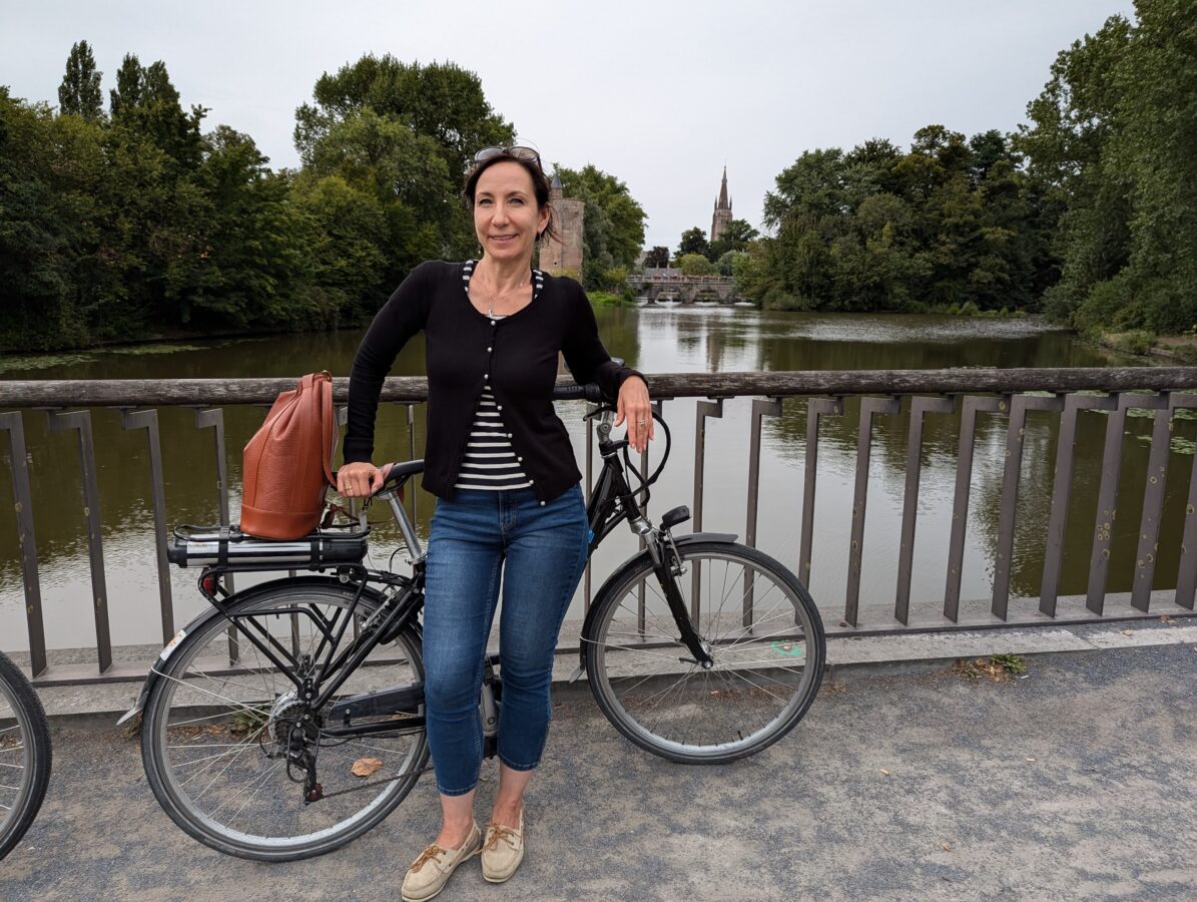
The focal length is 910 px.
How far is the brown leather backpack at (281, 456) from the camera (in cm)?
209.4
